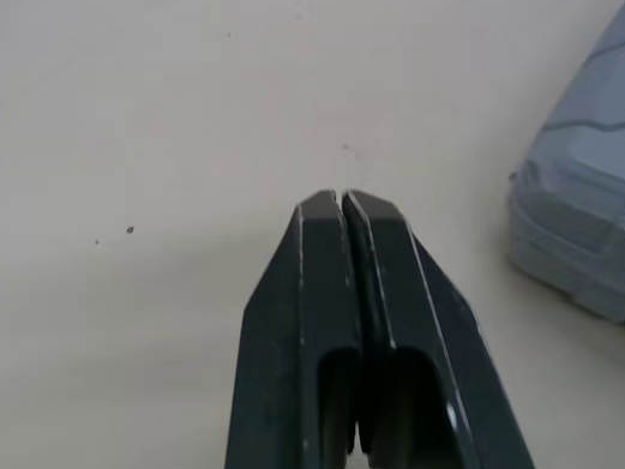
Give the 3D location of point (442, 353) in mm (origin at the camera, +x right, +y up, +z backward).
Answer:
(16, -15, -58)

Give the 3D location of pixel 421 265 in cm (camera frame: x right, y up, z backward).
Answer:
(1.6, -0.4, -6.7)

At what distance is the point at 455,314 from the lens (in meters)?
0.062

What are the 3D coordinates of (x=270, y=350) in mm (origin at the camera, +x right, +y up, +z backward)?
(-5, -15, -59)

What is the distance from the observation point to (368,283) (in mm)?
66

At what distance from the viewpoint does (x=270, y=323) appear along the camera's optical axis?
0.062 meters

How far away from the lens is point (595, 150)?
10.6cm

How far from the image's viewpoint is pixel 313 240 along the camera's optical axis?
70mm

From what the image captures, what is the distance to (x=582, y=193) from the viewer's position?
10.4 centimetres

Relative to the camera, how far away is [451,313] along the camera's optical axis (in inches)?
2.45

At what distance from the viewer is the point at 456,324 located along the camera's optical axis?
0.061 m

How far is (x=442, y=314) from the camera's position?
6.2 cm
